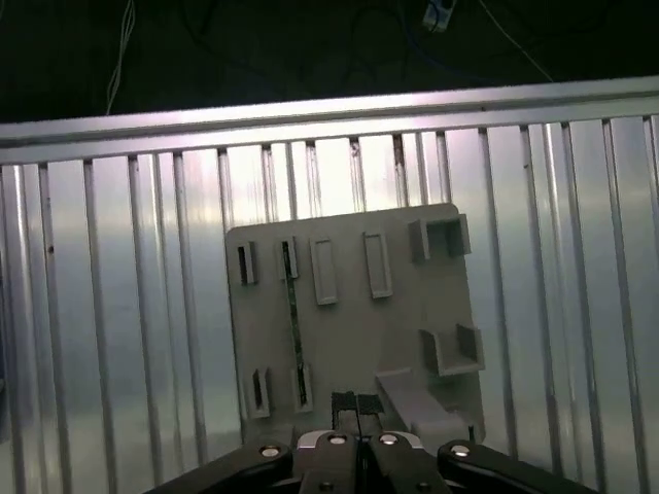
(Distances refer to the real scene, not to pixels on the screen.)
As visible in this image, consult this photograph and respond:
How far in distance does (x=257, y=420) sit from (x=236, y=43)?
113.5 centimetres

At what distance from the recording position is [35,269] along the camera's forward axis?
35.6 centimetres

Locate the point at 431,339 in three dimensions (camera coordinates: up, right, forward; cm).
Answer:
(-6.9, 8.4, 32.9)

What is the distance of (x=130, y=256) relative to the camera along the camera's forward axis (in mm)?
360

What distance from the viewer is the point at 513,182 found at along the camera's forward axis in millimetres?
374

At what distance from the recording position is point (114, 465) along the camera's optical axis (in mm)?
357

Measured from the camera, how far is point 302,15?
118.4 cm

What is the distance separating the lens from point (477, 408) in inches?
14.08

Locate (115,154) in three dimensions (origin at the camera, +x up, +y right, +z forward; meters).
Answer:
(0.088, -0.190, 0.363)

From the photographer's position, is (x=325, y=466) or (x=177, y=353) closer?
(x=325, y=466)

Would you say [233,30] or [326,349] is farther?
[233,30]

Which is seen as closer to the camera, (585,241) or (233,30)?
(585,241)

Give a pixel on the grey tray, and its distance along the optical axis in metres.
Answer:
(401,329), 0.357 metres

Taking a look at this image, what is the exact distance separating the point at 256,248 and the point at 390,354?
14.9cm

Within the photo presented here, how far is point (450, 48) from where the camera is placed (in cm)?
119.6

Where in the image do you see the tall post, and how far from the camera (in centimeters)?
(412, 397), 28.7 centimeters

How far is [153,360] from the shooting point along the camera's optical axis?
1.175 ft

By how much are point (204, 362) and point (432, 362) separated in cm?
19.7

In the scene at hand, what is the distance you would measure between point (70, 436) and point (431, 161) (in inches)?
15.90
